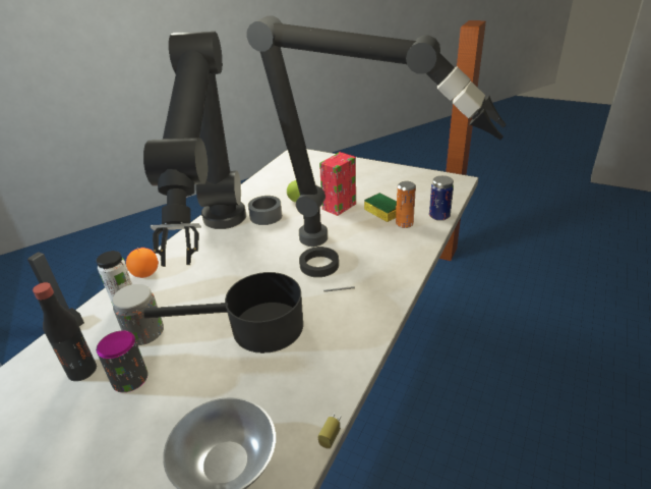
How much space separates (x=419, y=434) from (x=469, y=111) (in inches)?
52.10

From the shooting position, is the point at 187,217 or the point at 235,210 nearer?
the point at 187,217

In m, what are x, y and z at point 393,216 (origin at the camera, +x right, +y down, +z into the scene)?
(0.206, -0.085, 1.481)

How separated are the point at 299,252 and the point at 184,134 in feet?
1.484

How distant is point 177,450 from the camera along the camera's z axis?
0.844 m

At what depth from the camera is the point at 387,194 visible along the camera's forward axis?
1.623 meters

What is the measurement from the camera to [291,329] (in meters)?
1.059

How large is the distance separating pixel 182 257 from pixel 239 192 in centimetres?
27.3

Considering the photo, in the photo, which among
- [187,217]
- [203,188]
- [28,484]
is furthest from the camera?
[203,188]

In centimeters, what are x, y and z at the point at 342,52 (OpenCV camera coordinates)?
(3.7, -42.8, 108.5)

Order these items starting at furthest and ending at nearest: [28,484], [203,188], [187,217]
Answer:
1. [203,188]
2. [187,217]
3. [28,484]

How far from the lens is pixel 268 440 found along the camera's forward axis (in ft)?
2.793

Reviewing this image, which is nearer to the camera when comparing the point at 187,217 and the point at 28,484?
the point at 28,484

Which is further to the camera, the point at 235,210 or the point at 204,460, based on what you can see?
the point at 235,210

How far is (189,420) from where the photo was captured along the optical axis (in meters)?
0.878

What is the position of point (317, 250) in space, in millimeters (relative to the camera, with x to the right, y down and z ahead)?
(-21, 15, 1335)

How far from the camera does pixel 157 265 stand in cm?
130.0

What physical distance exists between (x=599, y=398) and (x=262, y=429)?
1677mm

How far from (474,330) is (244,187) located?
132.0 centimetres

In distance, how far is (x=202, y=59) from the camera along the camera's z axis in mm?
1242

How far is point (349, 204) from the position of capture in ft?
5.072

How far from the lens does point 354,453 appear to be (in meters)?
1.831

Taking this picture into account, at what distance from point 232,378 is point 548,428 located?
1433 mm
